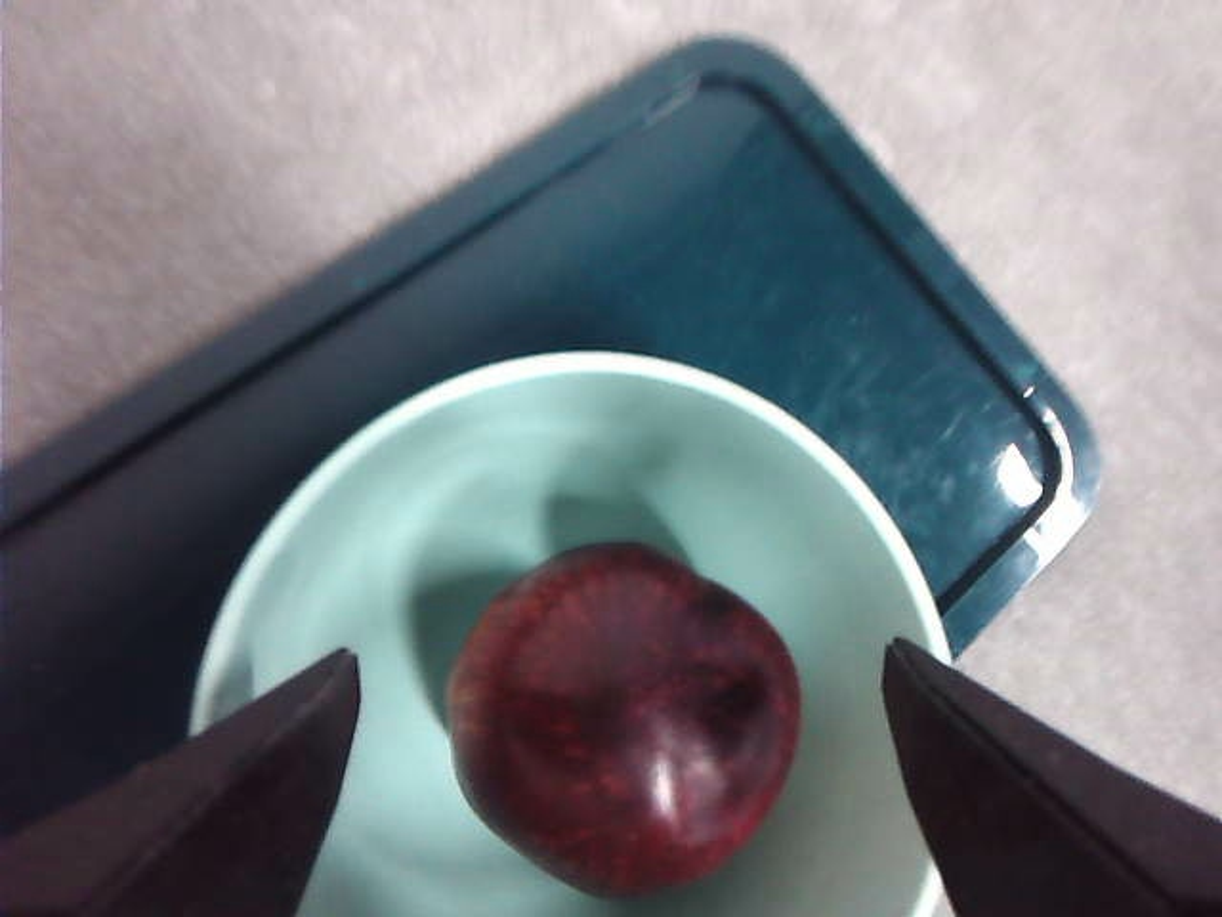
[request] Find the depth of the pale green bowl.
[1] 18.6 centimetres [2] 9.1 centimetres
[reply] [1] 18.6 centimetres
[request] How far away from the viewer does the dark tray sit?
[1] 78.1 centimetres [2] 42.2 centimetres [3] 22.8 centimetres [4] 144.8 centimetres
[reply] [3] 22.8 centimetres
[request] Quick check: the glossy dark maroon plum wider than 10 centimetres?
[1] No [2] Yes
[reply] [1] No
[request] Looking at this photo, what's the depth of the glossy dark maroon plum?
[1] 21.0 centimetres [2] 13.9 centimetres
[reply] [2] 13.9 centimetres
